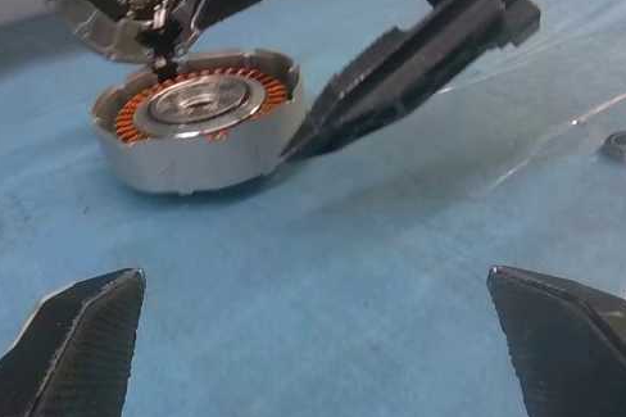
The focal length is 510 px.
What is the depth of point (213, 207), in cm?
22.6
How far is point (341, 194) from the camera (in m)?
0.219
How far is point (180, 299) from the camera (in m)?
0.183
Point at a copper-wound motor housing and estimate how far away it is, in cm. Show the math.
Pixel: (207, 128)
Edges: (103, 151), (303, 94)
Span in the image = √((303 - 103)² + (151 - 94)²) = 208 px
Physical span ≈ 9.1 cm
Depth = focal length · physical span / span in the image = 510 · 9.1 / 208 = 22.3 cm
